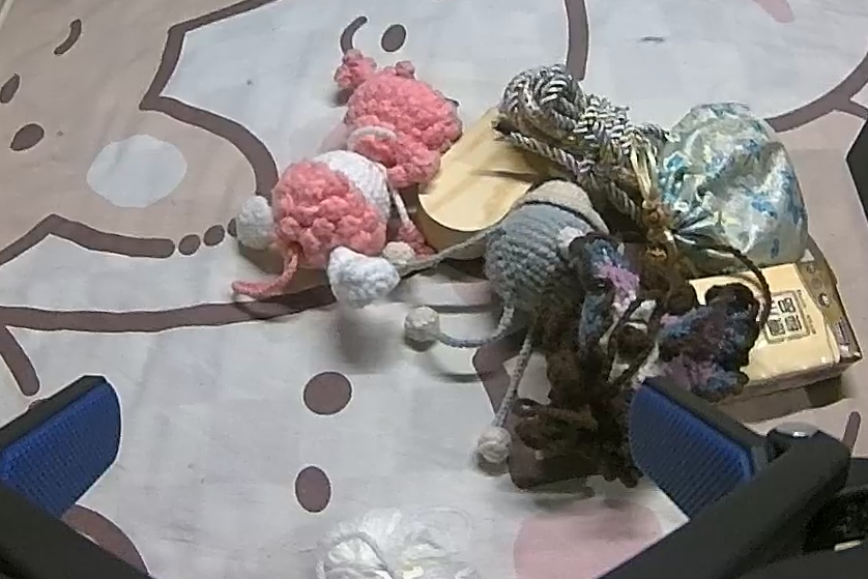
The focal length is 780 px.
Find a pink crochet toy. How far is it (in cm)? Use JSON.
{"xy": [333, 207], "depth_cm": 33.5}
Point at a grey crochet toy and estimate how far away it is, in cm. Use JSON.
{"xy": [528, 272], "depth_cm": 31.6}
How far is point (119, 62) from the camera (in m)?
0.474
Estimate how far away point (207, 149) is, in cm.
42.4
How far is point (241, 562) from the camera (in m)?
0.296
